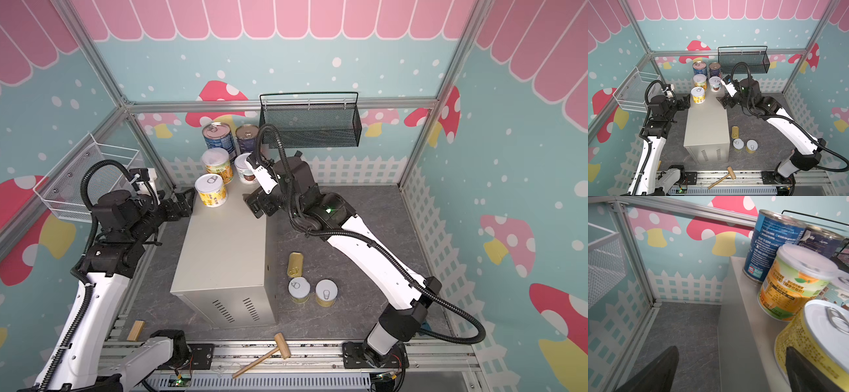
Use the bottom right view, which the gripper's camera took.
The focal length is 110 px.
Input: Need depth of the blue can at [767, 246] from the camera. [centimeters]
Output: That's 17.7 centimeters.
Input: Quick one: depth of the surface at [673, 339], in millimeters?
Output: Close to 485 millimeters.
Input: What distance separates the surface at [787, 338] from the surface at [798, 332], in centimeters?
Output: 1.8 centimeters or so.
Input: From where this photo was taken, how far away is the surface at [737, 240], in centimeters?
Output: About 45.6 centimeters from the camera.
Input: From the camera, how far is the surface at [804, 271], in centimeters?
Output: The camera is 11.0 centimeters from the surface at [804, 271].
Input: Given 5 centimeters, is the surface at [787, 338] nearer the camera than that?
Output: no
